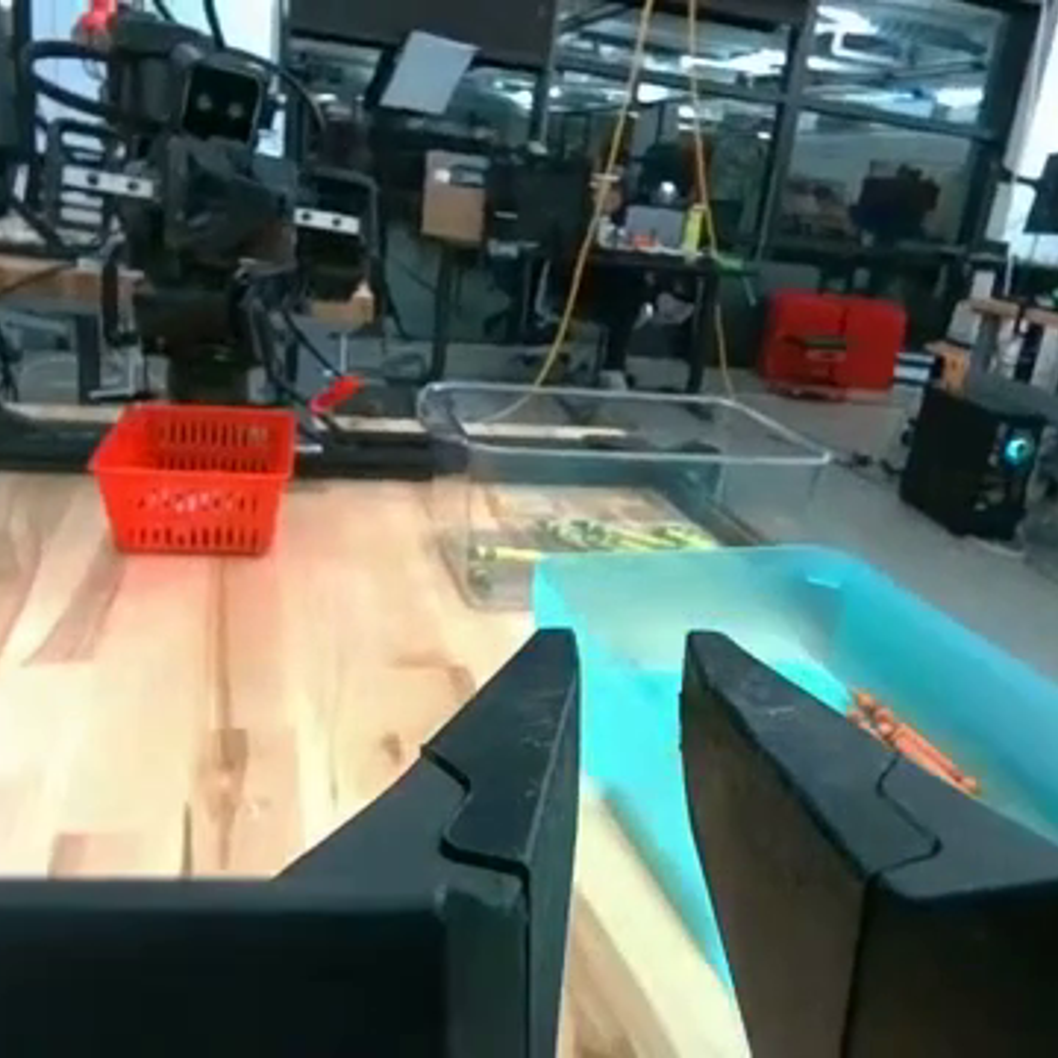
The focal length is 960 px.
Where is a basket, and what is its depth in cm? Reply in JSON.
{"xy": [168, 442], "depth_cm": 66.3}
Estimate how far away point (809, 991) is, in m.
0.072
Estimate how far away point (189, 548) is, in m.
0.575
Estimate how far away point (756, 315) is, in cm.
544.0
